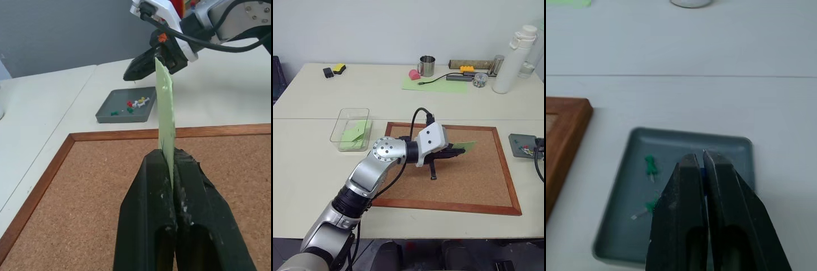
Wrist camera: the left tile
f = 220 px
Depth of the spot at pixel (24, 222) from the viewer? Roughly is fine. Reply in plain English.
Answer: The image puts the spot at pixel (24, 222) at a depth of 24 cm.
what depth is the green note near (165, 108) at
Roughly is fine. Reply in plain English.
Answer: In this image, the depth of the green note near (165, 108) is roughly 9 cm.
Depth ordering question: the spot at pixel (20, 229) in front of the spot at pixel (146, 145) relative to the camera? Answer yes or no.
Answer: Yes.
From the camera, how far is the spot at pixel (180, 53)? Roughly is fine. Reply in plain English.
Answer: Measured from the camera, the spot at pixel (180, 53) is 31 cm away.
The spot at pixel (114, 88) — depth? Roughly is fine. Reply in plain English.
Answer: From the viewpoint of this photo, the spot at pixel (114, 88) is 48 cm away.
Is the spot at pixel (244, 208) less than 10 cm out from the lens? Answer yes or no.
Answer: No.
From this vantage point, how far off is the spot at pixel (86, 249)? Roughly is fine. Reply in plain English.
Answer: The distance from the camera to the spot at pixel (86, 249) is 20 cm.
